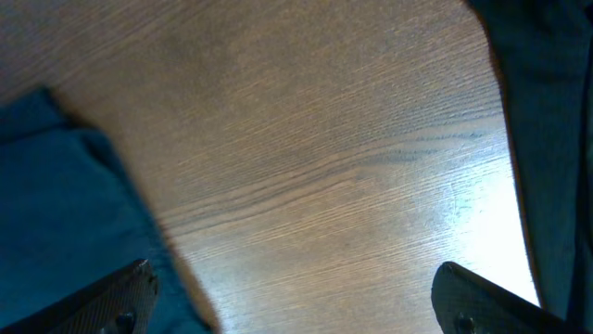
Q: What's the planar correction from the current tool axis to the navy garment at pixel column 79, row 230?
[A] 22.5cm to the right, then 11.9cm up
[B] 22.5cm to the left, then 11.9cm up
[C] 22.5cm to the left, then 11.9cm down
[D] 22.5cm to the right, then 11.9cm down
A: C
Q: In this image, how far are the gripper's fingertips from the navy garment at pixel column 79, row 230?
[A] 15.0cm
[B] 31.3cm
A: B
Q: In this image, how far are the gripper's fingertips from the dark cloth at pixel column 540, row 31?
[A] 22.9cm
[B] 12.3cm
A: A
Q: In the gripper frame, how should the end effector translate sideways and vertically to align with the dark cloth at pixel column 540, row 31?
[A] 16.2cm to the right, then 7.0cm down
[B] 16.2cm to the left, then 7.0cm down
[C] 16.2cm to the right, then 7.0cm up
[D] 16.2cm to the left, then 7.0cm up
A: C
